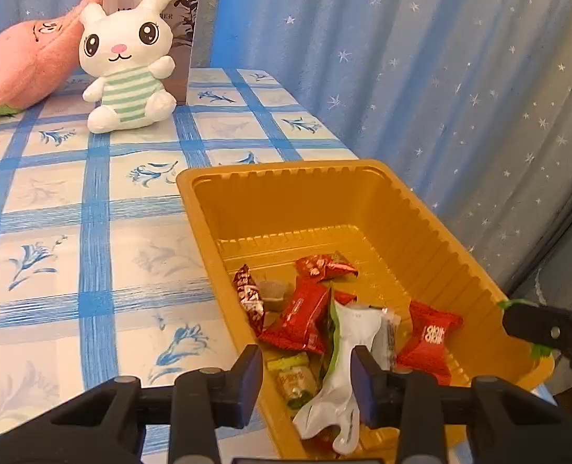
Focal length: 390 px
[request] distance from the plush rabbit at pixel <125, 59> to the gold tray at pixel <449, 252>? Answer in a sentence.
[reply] Measured point to point, the plush rabbit at pixel <125, 59> and the gold tray at pixel <449, 252> are 0.412 metres apart.
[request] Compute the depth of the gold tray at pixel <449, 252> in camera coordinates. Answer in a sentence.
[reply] The gold tray at pixel <449, 252> appears at a camera distance of 0.313 metres.
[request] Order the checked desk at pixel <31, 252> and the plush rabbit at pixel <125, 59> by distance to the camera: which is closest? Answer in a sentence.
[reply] When the checked desk at pixel <31, 252> and the plush rabbit at pixel <125, 59> are compared by distance to the camera, the closer is the checked desk.
